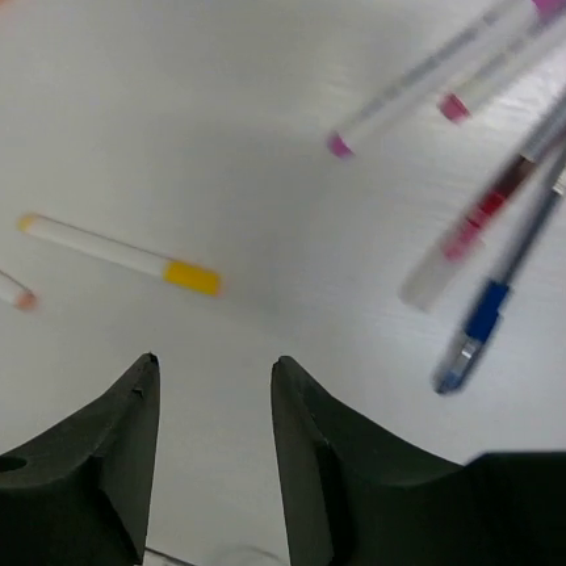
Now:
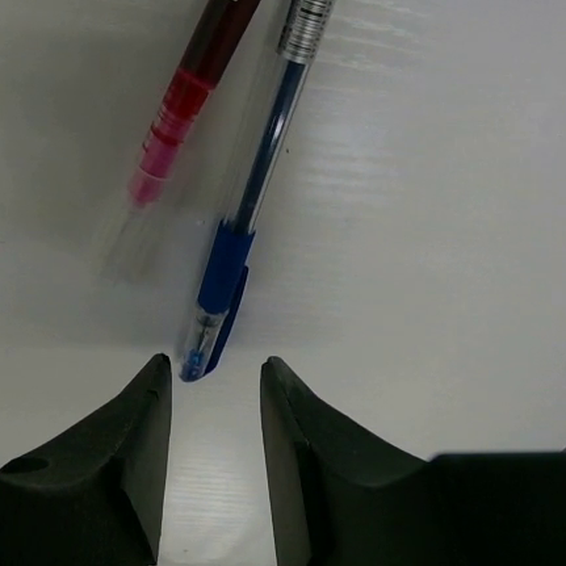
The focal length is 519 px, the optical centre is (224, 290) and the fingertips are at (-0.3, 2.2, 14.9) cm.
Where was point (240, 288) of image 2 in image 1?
[491, 327]
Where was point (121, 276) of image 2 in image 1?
[420, 304]
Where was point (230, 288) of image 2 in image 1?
[486, 326]
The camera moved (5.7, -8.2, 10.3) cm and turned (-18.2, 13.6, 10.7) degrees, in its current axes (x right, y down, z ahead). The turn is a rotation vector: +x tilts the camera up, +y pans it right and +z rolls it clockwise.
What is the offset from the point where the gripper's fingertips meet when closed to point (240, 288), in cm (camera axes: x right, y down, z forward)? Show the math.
In image 1: (491, 327)
Lens distortion: small
Without the rotation = (491, 327) rotated by (18.2, -13.6, -10.7) degrees = (344, 126)
Parallax in y = 126 - 288 = -162 px
Pixels from centre = 126 - 290 = -164 px
Depth = (focal length · move down - pixels from centre · move ahead) / parallax = (519 · (-8.2) - (-164) · 10.3) / (-162) = (-4255.8 - (-1689.2)) / (-162) = -2566.6 / (-162) = 15.8 cm
Right of the camera = (x - centre x) · depth / focal length = (240 - 224) · 15.8 / 519 = 0.5 cm
Down from the camera = (y - centre y) · depth / focal length = (288 - 290) · 15.8 / 519 = -0.1 cm
Offset = (right, down, depth) - fingertips = (0.5, -0.1, 15.8) - (-0.3, 2.2, 14.9) = (0.8, -2.3, 0.9) cm
If I closed now, would that point be between the fingertips? no
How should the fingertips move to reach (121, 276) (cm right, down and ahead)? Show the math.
In image 1: (420, 304)
Lens distortion: small
Without the rotation = (420, 304) rotated by (18.2, -13.6, -10.7) degrees = (278, 113)
Parallax in y = 113 - 276 = -163 px
Pixels from centre = 113 - 290 = -177 px
Depth = (focal length · move down - pixels from centre · move ahead) / parallax = (519 · (-8.2) - (-177) · 10.3) / (-163) = (-4255.8 - (-1823.1)) / (-163) = -2432.7 / (-163) = 14.9 cm
Right of the camera = (x - centre x) · depth / focal length = (121 - 224) · 14.9 / 519 = -3.0 cm
Down from the camera = (y - centre y) · depth / focal length = (276 - 290) · 14.9 / 519 = -0.4 cm
Offset = (right, down, depth) - fingertips = (-3.0, -0.4, 14.9) - (-0.3, 2.2, 14.9) = (-2.7, -2.6, 0.0) cm
If I closed now, would that point be between the fingertips? no
